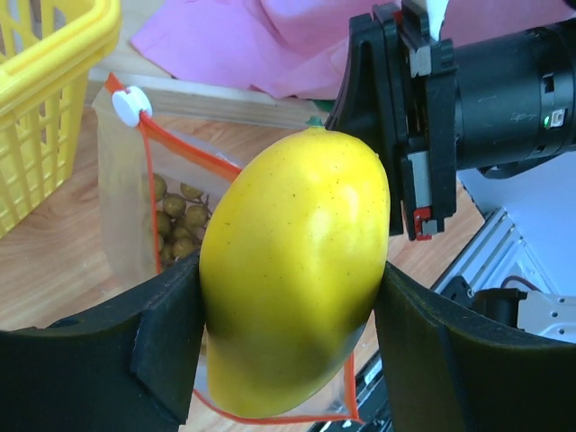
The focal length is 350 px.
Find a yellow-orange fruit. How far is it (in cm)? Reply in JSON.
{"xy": [297, 270], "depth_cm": 10.4}
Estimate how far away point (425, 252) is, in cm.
56.7
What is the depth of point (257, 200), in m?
0.106
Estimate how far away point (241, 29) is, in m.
0.501
